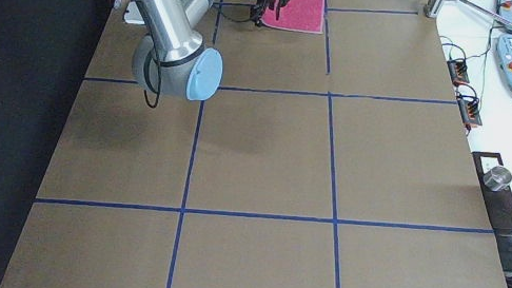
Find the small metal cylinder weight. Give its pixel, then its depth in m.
(499, 177), 1.088 m
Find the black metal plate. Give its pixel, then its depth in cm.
(501, 207), 106.4 cm
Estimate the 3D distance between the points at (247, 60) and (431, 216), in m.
0.725
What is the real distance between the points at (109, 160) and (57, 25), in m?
0.496
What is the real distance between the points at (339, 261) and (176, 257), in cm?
40.2
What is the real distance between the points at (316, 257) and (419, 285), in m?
0.247
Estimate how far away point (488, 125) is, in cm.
129.2
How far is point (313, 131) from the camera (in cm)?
116.1
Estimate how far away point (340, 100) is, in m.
1.222
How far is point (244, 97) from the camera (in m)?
1.228
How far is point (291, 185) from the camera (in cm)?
106.1
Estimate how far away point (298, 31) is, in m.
1.390
